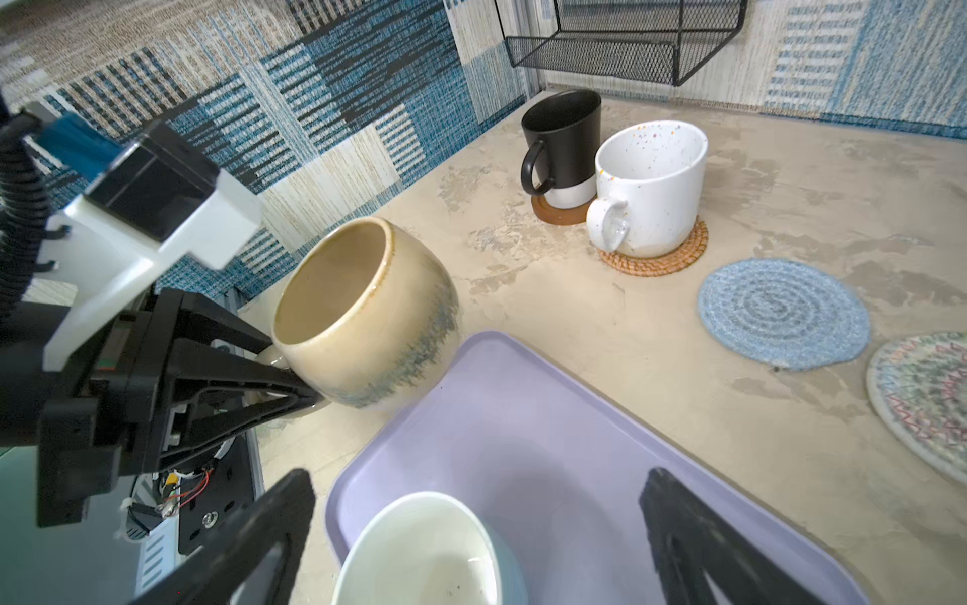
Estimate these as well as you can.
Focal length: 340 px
In the left-right direction, how far is the blue-grey coaster at pixel (777, 309) from the fingers? In millimetres, please.
right 246 mm
Work out how far the gripper fingertips are from the rattan coaster at pixel (646, 267). In millimetres, please.
approximately 315 mm
Which way should I jog the tool to line it up with the black cup at pixel (555, 135), left or right?
right
What translation of the gripper, in its own frame, lands the fingertips on the white cup at pixel (649, 162)? In millimetres, please.
right 181 mm, then up 47 mm, then forward 307 mm
